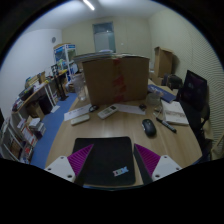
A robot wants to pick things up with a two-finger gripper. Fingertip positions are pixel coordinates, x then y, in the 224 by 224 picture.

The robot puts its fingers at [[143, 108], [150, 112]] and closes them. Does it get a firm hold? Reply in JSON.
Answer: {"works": false, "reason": "finger_hits_object"}

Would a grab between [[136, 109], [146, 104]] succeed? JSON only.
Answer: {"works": true}

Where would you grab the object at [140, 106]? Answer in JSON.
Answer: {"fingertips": [[136, 108], [148, 106]]}

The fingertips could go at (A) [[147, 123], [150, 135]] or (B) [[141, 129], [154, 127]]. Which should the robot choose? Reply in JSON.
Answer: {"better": "B", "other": "too_narrow"}

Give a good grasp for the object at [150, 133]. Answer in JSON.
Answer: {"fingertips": [[139, 128], [154, 124]]}

